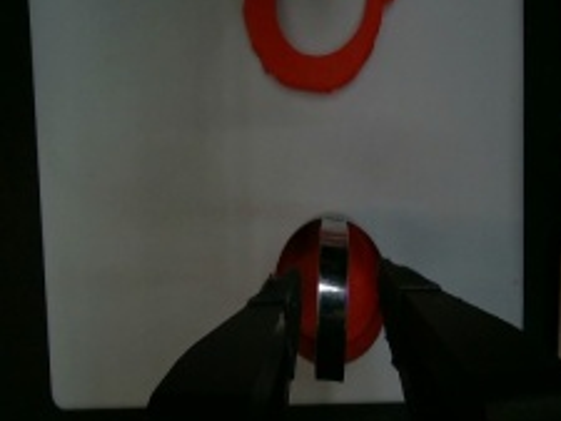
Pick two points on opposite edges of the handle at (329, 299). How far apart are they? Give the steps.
True size ≈ 1.1 cm
Edges: (318, 299), (346, 300)
Apparent size = sqrt((346 - 318)^2 + (300 - 299)^2) = 28 px
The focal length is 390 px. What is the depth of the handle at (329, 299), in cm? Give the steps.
Distance from the camera = focal length * true size / apparent size = 390 * 1.1 / 28 = 15.3 cm
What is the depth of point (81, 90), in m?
0.218
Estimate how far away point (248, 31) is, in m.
0.213
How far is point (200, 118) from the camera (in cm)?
21.6
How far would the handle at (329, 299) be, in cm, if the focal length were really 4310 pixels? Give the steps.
Distance from the camera = focal length * true size / apparent size = 4310 * 1.1 / 28 = 169.3 cm
